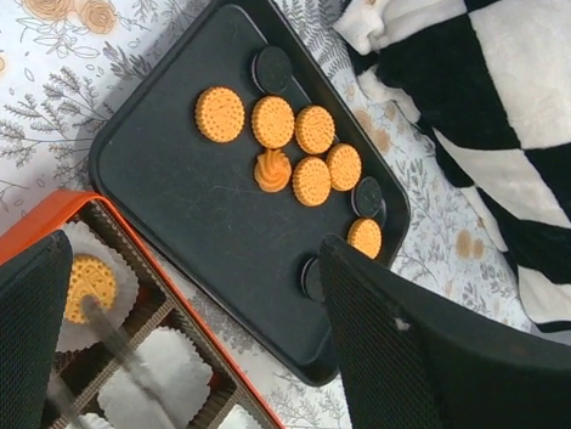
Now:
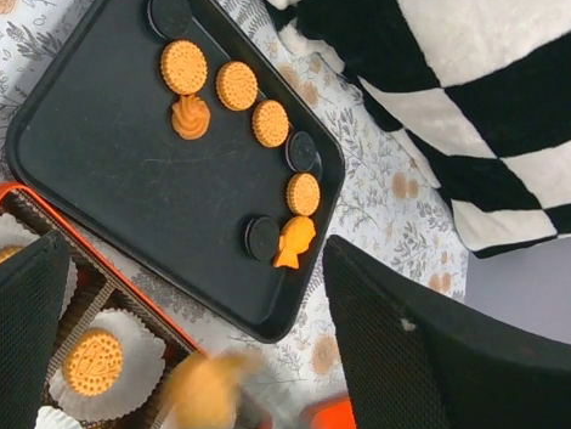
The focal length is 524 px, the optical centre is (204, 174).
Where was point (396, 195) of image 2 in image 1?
[459, 253]
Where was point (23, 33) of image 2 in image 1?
[118, 53]
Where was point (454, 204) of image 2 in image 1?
[521, 271]
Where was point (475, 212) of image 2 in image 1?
[543, 282]
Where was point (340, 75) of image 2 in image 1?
[414, 125]
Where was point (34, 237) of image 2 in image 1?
[103, 247]
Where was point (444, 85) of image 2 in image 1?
[524, 147]
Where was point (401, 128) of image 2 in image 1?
[472, 185]
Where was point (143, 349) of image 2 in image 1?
[191, 373]
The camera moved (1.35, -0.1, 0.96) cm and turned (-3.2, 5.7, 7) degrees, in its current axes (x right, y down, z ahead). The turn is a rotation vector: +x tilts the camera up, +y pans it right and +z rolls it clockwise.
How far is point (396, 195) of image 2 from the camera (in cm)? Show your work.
Same point in image 1: (459, 253)
Lens distortion: small
Corrected for the turn = (459, 253) rotated by (3.2, -5.7, -7) degrees = (402, 194)
Parallax in x = 402 - 396 = 6 px, too small to triangulate
Depth ≈ 72.3 cm
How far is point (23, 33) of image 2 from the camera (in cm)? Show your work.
Same point in image 1: (118, 53)
Lens distortion: small
Corrected for the turn = (118, 53) rotated by (3.2, -5.7, -7) degrees = (45, 34)
Parallax in x = 45 - 23 = 22 px
Pixels from centre = 45 - 204 = -159 px
Depth = (focal length · move right - pixels from centre · move ahead) / parallax = (524 · 1.35 - (-159) · 0.96) / 22 = (707.4 - (-152.64)) / 22 = 860.04 / 22 = 39.1 cm
